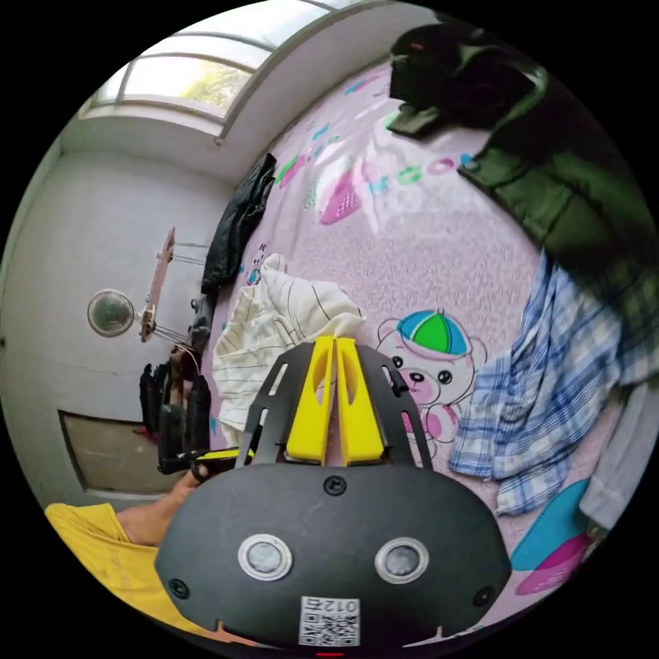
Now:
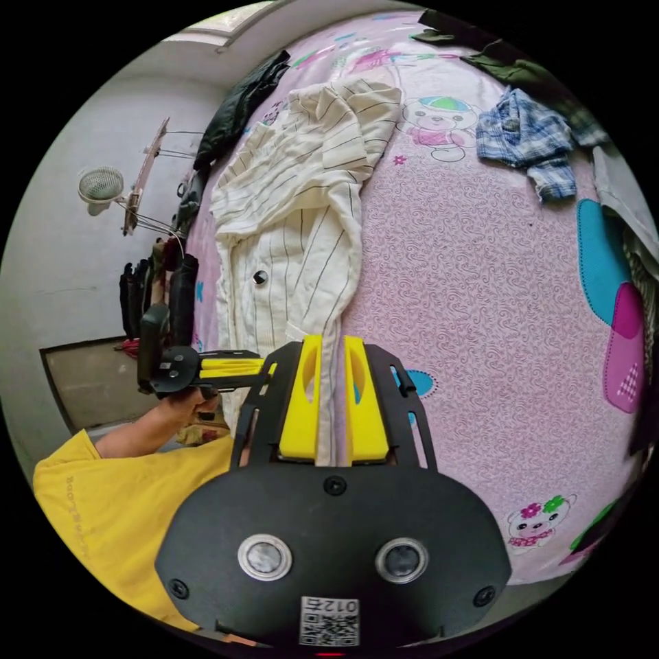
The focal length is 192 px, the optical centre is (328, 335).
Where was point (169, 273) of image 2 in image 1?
[186, 383]
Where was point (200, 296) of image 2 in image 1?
[214, 431]
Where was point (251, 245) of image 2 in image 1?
hidden
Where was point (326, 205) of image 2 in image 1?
hidden
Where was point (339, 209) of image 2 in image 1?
hidden
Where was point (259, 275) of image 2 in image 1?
hidden
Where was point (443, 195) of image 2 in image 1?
hidden
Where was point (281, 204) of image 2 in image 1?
hidden
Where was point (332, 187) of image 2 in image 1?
hidden
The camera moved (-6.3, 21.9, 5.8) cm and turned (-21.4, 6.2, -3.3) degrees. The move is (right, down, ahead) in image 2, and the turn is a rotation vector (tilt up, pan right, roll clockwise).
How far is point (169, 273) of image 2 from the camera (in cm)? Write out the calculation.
Same point in image 1: (186, 383)
Lens distortion: too large to triangulate
Estimated depth ≈ 78.0 cm
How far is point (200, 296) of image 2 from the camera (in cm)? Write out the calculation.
Same point in image 1: (214, 431)
Lens distortion: too large to triangulate
Estimated depth ≈ 53.8 cm
